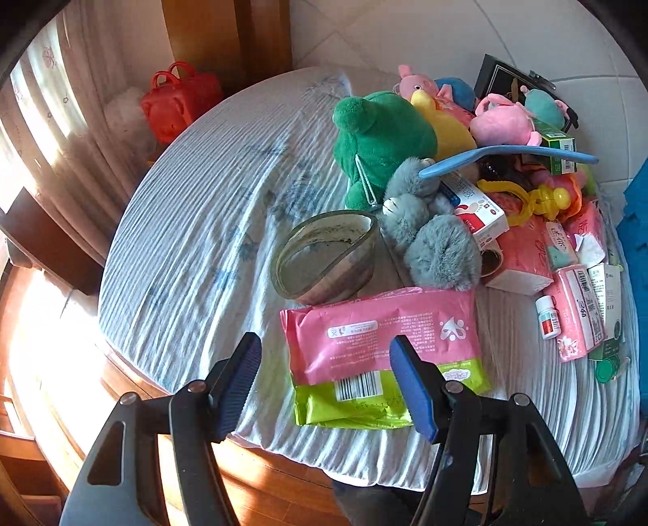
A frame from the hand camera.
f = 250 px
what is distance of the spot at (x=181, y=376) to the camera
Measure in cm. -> 18.8 centimetres.
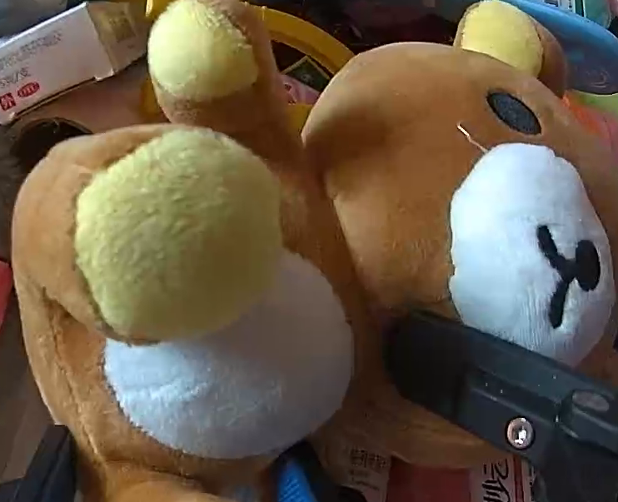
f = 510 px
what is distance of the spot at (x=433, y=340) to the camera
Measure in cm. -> 9.2 centimetres.
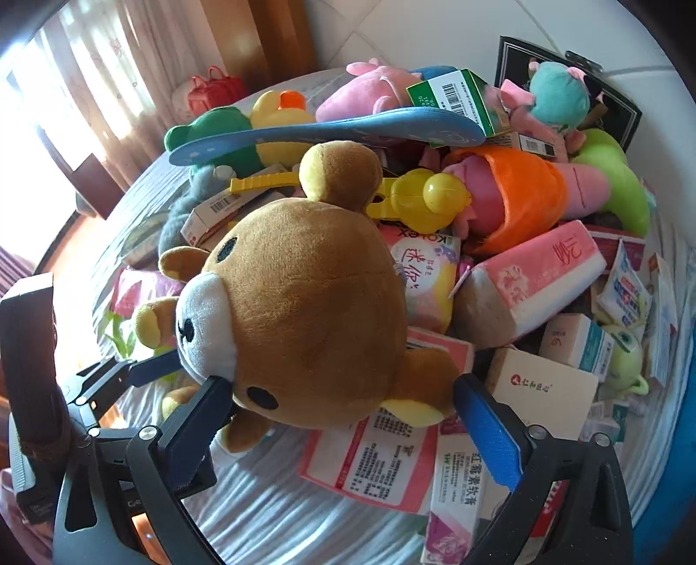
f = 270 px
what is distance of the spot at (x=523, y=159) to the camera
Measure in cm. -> 16.4 centimetres.
